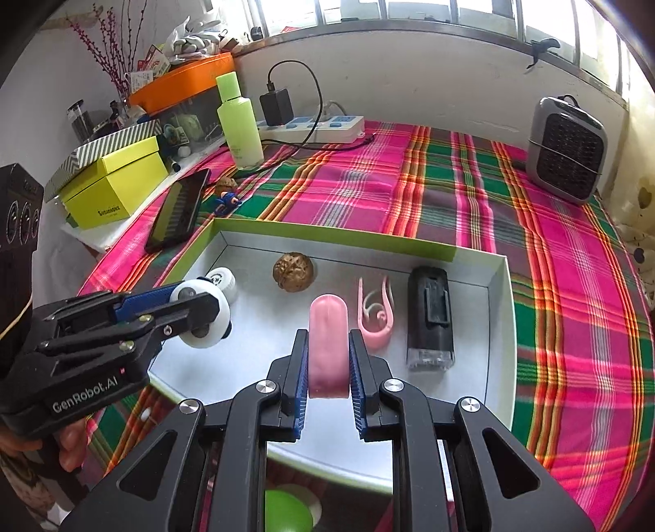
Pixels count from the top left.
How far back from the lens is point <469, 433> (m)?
0.052
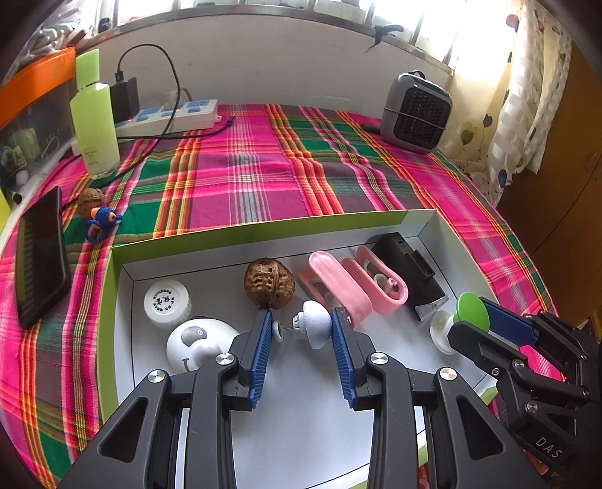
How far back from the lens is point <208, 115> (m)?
0.255
